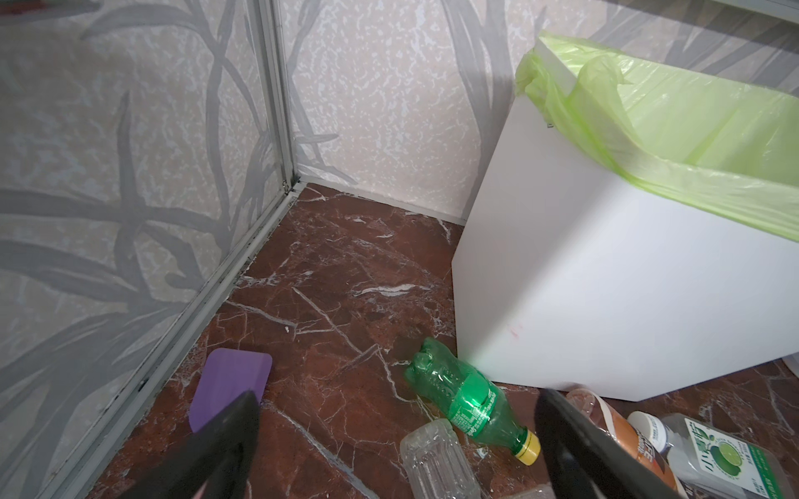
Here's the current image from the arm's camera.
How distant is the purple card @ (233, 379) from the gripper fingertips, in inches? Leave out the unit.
11.9

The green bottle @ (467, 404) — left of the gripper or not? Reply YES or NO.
NO

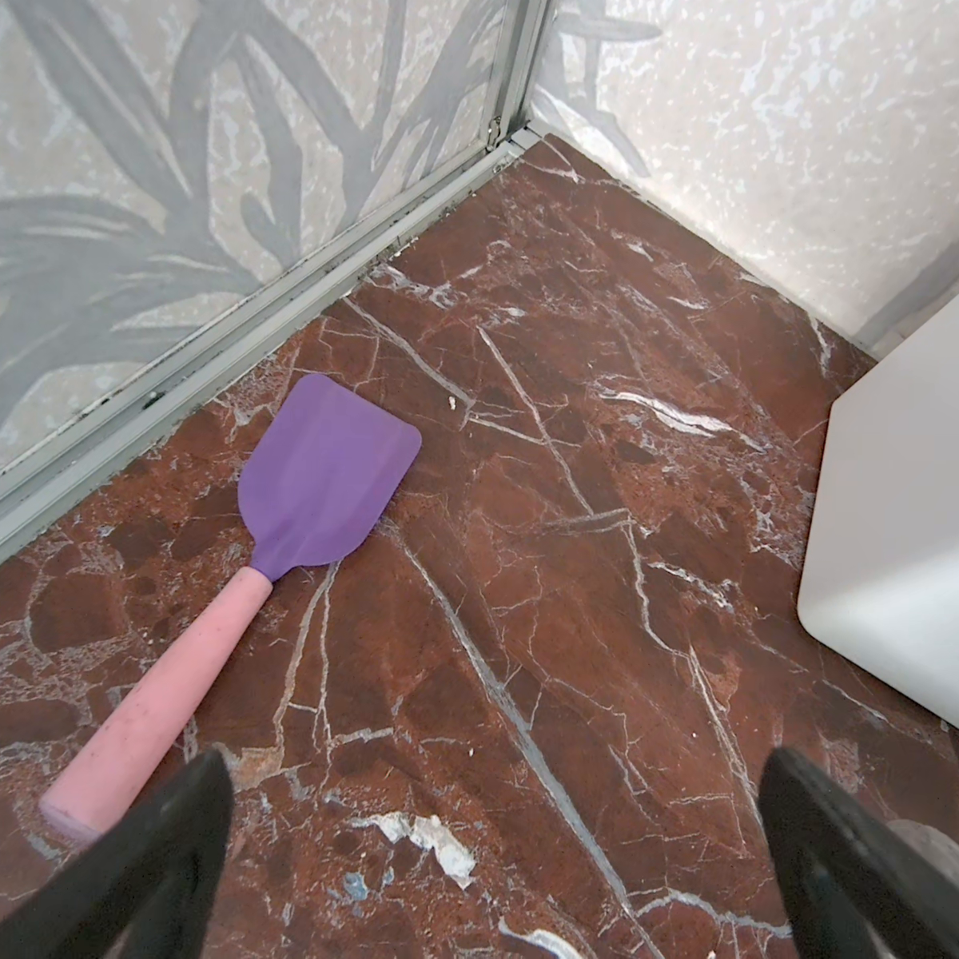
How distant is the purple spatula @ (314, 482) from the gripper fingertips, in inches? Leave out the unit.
8.0

